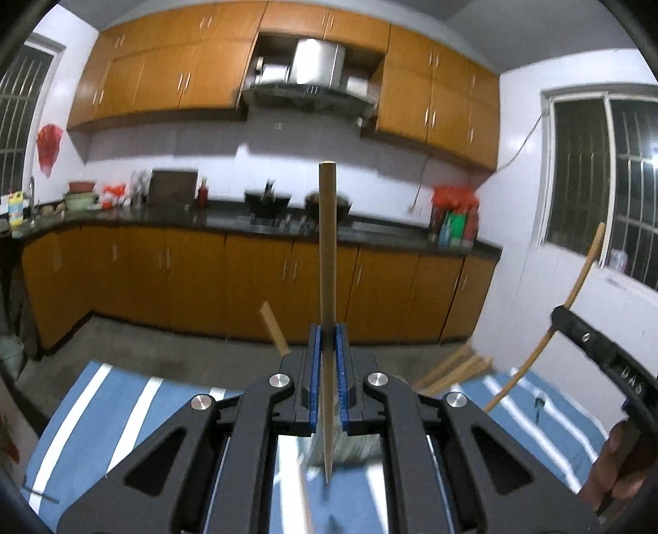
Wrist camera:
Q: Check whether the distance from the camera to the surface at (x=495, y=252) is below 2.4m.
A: yes
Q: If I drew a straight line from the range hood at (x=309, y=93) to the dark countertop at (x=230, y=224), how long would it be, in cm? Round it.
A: 92cm
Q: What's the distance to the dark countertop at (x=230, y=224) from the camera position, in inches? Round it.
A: 53in
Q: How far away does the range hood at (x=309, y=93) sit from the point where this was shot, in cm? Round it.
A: 127cm
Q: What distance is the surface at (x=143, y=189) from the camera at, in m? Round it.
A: 1.54m
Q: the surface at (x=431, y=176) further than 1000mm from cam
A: yes
